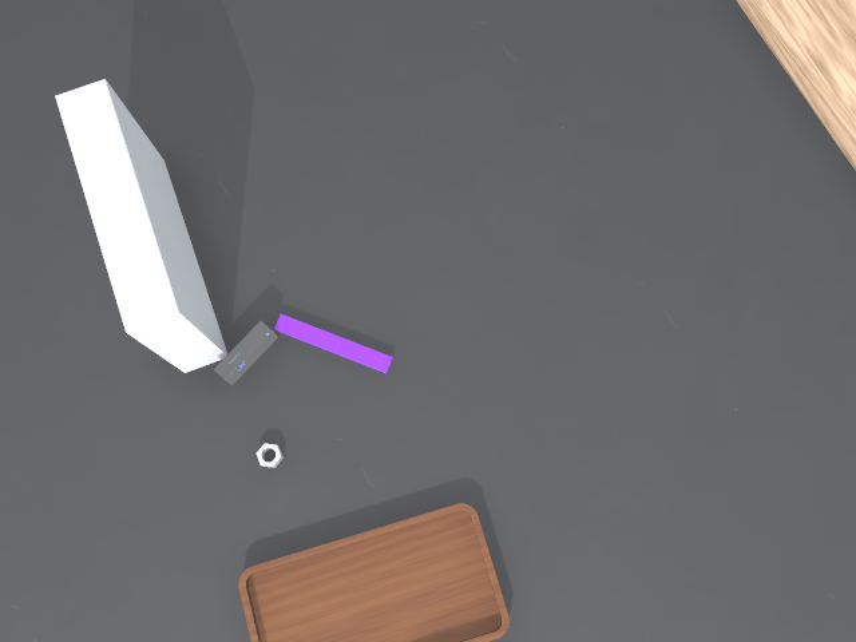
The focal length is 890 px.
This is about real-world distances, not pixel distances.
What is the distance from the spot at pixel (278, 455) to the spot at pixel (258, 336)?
10 cm
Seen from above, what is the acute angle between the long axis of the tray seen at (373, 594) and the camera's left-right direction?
17 deg
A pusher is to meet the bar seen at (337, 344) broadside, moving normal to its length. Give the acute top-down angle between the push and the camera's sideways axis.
63 deg
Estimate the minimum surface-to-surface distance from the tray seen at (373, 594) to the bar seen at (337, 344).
13 cm
